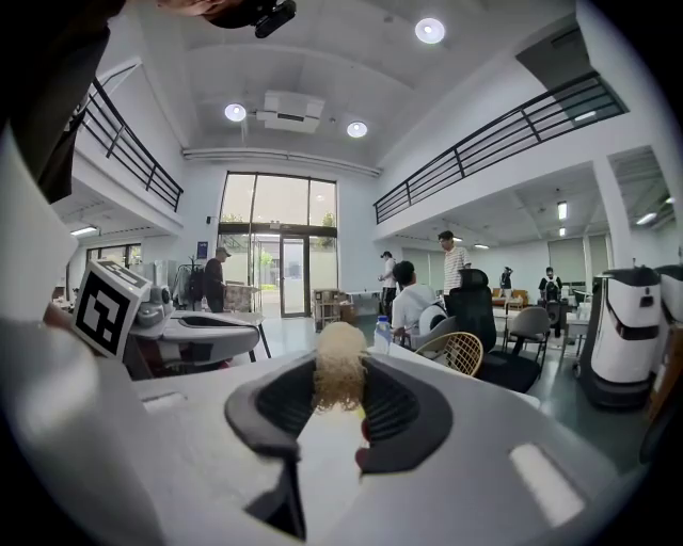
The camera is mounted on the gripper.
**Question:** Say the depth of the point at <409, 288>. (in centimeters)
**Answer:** 141.1 cm

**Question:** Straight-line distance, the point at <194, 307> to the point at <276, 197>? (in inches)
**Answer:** 149.1 in

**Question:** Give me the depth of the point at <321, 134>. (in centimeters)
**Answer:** 416.4 cm

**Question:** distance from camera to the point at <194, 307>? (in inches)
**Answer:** 117.0 in

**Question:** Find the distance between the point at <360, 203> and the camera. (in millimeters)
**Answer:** 5151 mm

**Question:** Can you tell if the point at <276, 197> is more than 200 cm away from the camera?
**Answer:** yes

